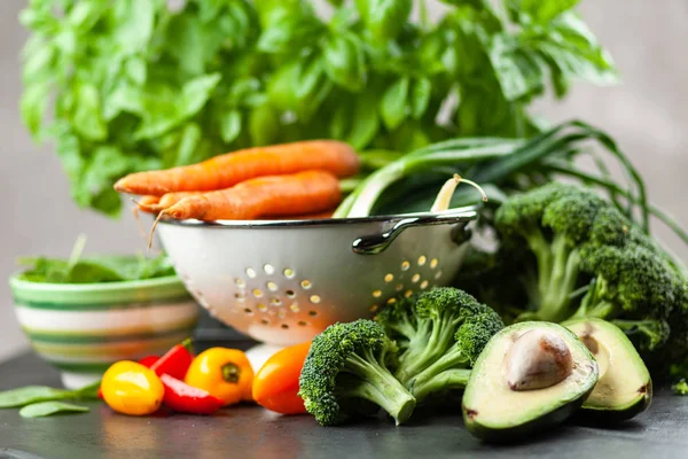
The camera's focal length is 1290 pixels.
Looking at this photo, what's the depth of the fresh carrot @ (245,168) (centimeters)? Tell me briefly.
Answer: 94.8 cm.
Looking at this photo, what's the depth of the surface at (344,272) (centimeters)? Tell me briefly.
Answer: 85.3 cm.
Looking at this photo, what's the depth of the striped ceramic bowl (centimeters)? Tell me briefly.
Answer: 93.1 cm.
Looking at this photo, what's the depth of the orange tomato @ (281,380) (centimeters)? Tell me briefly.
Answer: 83.3 cm.
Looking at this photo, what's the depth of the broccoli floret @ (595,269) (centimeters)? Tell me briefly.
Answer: 88.0 cm.
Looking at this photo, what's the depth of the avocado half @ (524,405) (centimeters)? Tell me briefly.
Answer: 73.4 cm.
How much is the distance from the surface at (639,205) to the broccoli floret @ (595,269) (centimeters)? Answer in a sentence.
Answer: My estimate is 15.9 cm.
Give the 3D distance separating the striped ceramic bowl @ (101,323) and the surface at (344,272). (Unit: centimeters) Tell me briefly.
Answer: Roughly 19.6 cm.
